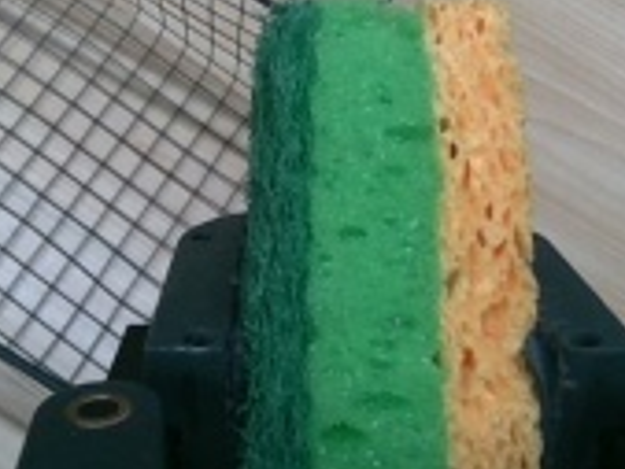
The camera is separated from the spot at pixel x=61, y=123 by 31.8 centimetres.
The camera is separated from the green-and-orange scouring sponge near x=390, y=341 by 7.3 centimetres.
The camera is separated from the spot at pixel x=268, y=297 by 7.8 centimetres.
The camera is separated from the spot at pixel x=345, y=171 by 7.7 centimetres.
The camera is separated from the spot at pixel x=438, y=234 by 7.6 centimetres.
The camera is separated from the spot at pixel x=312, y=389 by 7.1 centimetres.
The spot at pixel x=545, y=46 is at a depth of 37.1 centimetres.
